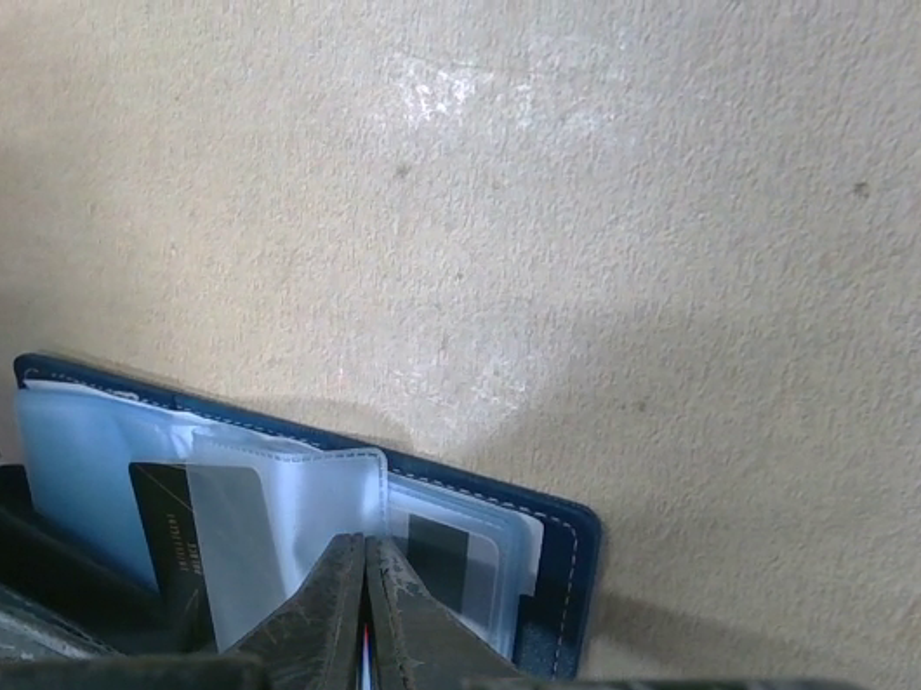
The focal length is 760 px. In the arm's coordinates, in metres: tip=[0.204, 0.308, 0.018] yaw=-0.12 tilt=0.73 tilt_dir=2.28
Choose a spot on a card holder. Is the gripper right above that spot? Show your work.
Card holder: pixel (556, 586)
Where the gripper would land: (401, 536)
Gap right in the picture ≈ 0.034 m
Gap up in the picture ≈ 0.000 m
Picture right, in the arm's axes = (cos(yaw), sin(yaw)) = (cos(-0.12), sin(-0.12)) = (0.993, -0.120)
Picture up, in the arm's axes = (-sin(yaw), cos(yaw)) = (0.120, 0.993)
Move = gap right × picture right + gap up × picture up = 0.034 × (0.993, -0.120) + 0.000 × (0.120, 0.993) = (0.034, -0.004) m
New position = tip + move = (0.204, 0.308) + (0.034, -0.004) = (0.238, 0.304) m
Length of the move = √(0.034² + (-0.004)²) = 0.034 m
Lined up (within 0.02 m)? 0.034 ≥ 0.02, so no
